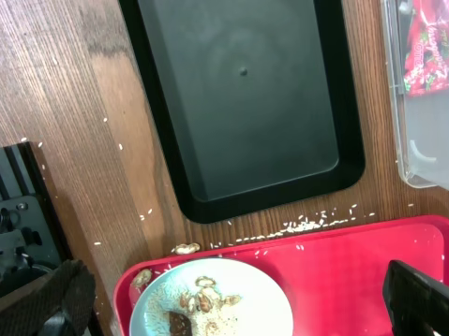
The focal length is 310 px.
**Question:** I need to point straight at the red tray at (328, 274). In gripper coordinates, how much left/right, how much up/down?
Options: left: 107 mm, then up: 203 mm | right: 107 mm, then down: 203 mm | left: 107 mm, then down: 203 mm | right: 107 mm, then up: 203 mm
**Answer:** right: 107 mm, then down: 203 mm

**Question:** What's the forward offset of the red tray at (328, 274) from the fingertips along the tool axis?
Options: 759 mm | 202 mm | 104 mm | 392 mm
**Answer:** 202 mm

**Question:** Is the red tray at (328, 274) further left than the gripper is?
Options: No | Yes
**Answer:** No

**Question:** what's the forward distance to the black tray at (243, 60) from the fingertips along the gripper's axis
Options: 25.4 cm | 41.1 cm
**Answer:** 25.4 cm

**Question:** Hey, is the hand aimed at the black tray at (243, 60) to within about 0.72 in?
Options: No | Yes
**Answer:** No

